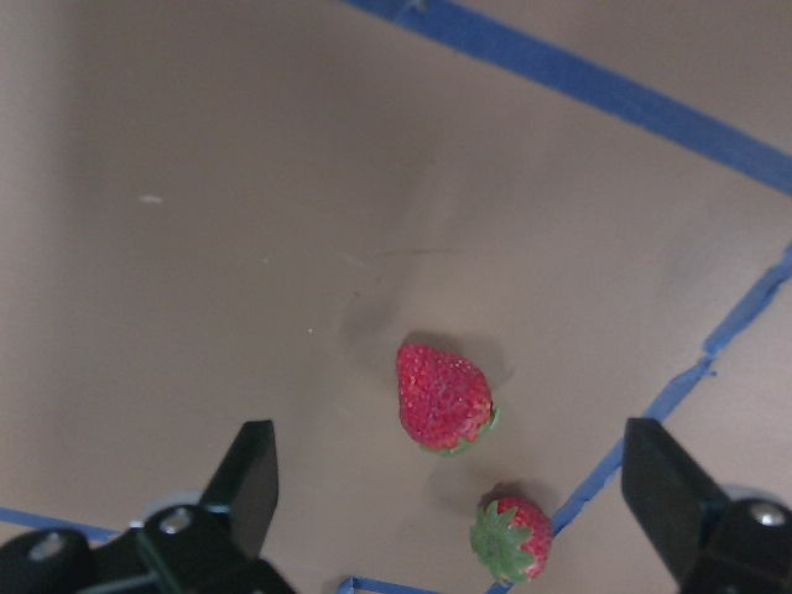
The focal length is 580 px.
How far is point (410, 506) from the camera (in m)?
0.240
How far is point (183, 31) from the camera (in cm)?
13.9
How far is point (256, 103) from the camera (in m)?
0.149
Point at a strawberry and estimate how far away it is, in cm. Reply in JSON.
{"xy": [447, 411], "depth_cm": 17.8}
